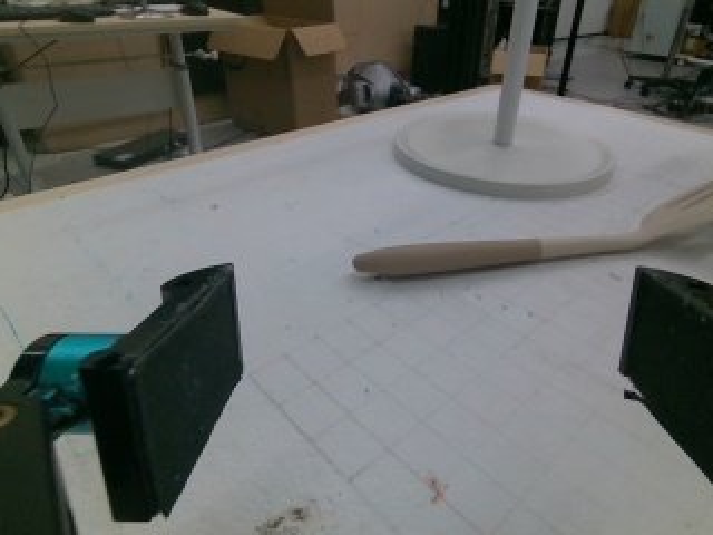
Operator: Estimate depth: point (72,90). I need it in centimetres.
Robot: around 173.6 centimetres
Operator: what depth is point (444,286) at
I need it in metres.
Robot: around 0.283 metres
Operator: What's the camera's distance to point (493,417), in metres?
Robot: around 0.203 metres
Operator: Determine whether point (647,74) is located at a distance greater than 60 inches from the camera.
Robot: yes
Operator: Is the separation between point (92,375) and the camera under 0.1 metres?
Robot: yes
